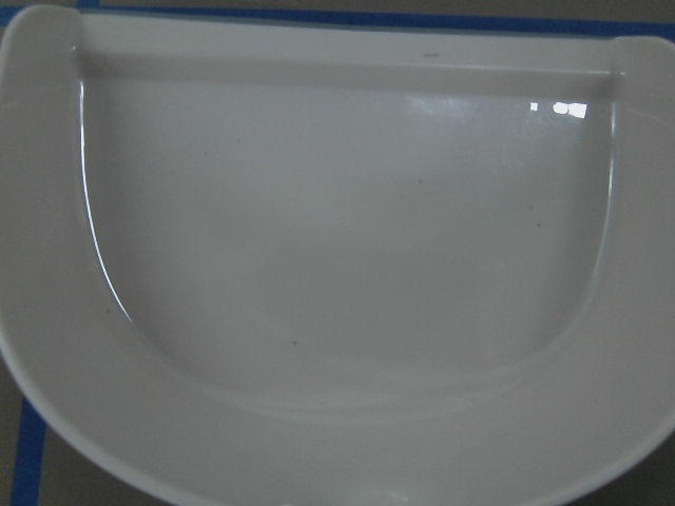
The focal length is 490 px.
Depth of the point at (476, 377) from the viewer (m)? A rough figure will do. Roughly 0.19 metres from the viewpoint.
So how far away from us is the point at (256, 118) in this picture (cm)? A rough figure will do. I'd estimate 20 centimetres.
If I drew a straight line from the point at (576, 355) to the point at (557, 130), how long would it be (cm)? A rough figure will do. Estimated: 9 centimetres.
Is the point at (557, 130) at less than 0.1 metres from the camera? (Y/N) N
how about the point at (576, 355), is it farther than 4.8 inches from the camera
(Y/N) Y
